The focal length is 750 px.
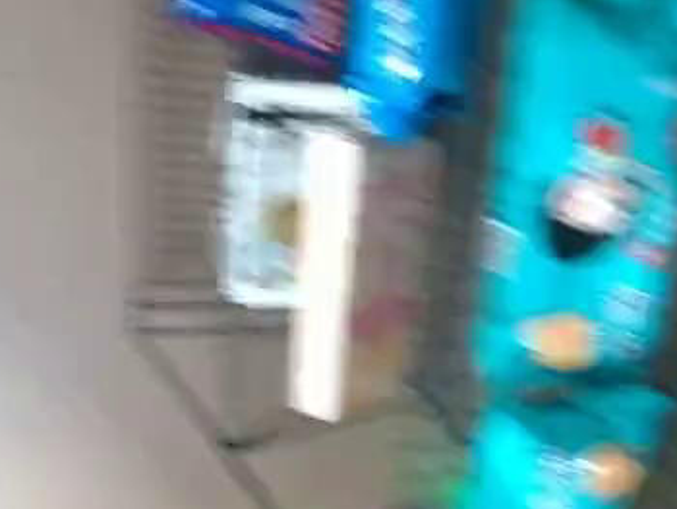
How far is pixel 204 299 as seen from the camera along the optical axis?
0.585 meters

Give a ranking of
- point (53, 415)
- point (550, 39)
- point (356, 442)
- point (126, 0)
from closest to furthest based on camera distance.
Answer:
point (550, 39) < point (126, 0) < point (53, 415) < point (356, 442)

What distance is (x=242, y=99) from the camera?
517 mm

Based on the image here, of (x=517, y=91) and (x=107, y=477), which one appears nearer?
(x=517, y=91)

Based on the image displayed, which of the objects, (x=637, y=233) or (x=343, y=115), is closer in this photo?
(x=637, y=233)

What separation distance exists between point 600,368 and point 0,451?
49.1 centimetres

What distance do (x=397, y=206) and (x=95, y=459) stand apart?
1.181 ft

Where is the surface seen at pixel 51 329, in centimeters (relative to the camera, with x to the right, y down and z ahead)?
(-21.8, 5.8, 56.5)

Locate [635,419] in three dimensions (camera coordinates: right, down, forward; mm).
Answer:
(113, 63, 279)

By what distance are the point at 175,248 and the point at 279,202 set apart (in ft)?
0.336

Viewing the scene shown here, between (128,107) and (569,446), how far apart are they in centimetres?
38.9

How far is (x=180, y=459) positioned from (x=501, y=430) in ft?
1.335

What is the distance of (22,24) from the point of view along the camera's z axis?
505 mm

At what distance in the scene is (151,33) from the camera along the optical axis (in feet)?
1.727

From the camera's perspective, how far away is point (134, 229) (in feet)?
1.838

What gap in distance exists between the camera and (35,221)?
0.541 meters

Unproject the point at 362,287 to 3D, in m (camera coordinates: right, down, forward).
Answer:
(0.013, 0.018, 0.402)

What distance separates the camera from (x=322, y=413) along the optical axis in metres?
0.402

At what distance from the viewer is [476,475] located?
300 millimetres

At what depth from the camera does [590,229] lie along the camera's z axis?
254 millimetres

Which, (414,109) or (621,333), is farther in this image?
(414,109)

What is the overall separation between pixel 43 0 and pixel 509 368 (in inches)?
15.64

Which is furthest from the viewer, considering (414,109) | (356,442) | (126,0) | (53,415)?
(356,442)
